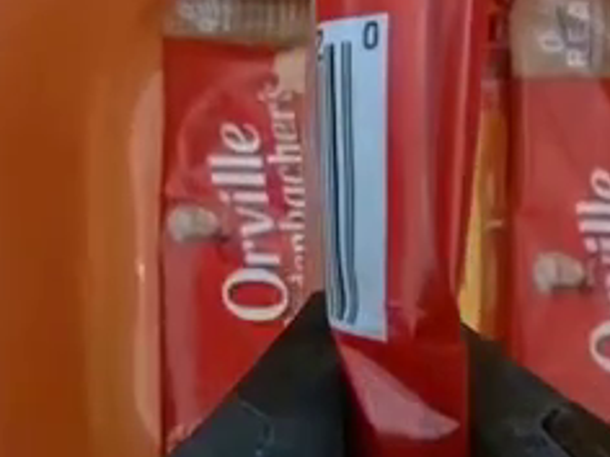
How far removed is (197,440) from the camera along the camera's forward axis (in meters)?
0.068

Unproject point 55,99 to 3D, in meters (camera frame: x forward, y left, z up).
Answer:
(0.198, 0.059, 0.031)

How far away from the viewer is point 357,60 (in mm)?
78

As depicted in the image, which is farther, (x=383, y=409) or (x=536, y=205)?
(x=536, y=205)

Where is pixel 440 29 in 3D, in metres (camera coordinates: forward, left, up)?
(0.074, -0.012, 0.018)

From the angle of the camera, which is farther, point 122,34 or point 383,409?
point 122,34

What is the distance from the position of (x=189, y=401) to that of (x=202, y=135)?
0.069 m

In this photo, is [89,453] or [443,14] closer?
[443,14]

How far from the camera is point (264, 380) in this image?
0.079 m

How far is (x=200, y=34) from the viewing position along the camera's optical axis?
0.212 meters

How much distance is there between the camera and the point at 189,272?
218 millimetres

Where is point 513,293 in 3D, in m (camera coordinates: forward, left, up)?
(0.216, -0.053, -0.016)

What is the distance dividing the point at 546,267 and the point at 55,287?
123 millimetres

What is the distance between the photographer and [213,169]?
21.5cm

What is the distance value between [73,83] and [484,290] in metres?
0.115

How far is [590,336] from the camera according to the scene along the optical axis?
21.7 cm

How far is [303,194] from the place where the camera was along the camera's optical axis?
0.698 feet

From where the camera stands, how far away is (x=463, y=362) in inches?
3.02

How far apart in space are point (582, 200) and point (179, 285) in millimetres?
106

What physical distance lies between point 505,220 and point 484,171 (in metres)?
0.014
